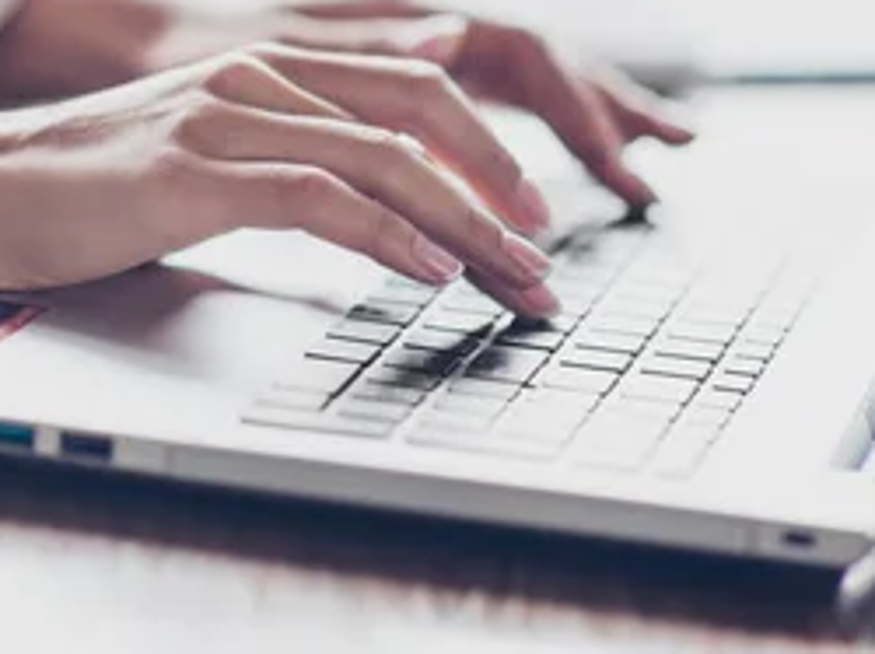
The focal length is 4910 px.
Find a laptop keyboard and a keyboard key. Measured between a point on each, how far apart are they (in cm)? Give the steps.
Laptop keyboard: at (554, 372), depth ≈ 108.6 cm
Keyboard key: at (320, 421), depth ≈ 103.8 cm
Difference in the image plane ≈ 5.3 cm
Depth difference = 108.6 − 103.8 = 4.8 cm
Distance = √(difference in the image plane² + depth difference²) = √(5.3² + 4.8²) = 7.2 cm
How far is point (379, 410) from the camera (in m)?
1.046
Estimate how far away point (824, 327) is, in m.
1.147
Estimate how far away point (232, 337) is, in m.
1.100
